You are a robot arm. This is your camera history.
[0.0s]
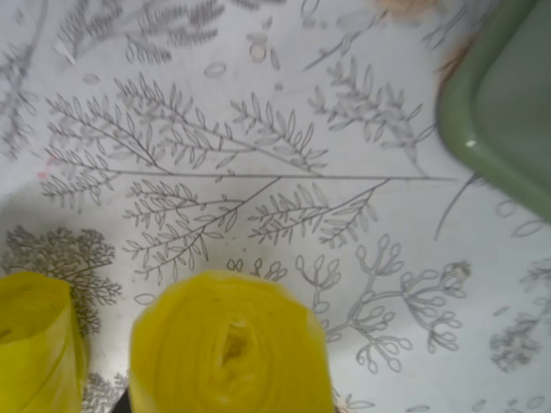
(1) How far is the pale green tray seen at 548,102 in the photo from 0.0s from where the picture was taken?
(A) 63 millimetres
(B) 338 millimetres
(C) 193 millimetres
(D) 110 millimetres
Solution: (D) 110 millimetres
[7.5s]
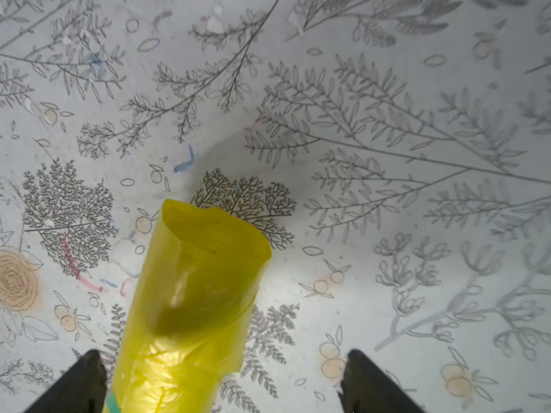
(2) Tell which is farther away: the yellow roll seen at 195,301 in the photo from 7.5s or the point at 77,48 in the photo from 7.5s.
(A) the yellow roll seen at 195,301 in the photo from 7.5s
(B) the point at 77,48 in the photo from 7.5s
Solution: (B) the point at 77,48 in the photo from 7.5s
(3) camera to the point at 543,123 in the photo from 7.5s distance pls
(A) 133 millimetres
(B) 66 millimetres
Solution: (A) 133 millimetres
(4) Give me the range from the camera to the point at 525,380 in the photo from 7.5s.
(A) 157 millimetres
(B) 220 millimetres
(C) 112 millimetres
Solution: (A) 157 millimetres
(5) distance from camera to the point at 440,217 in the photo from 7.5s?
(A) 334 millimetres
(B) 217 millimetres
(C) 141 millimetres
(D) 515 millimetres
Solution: (C) 141 millimetres
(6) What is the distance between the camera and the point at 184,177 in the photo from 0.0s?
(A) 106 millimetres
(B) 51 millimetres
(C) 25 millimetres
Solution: (A) 106 millimetres
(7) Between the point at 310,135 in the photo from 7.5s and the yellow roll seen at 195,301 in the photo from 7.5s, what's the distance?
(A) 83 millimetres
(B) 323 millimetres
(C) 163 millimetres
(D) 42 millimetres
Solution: (A) 83 millimetres
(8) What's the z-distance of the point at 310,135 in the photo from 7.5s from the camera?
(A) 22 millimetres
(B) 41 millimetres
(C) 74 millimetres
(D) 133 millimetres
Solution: (D) 133 millimetres
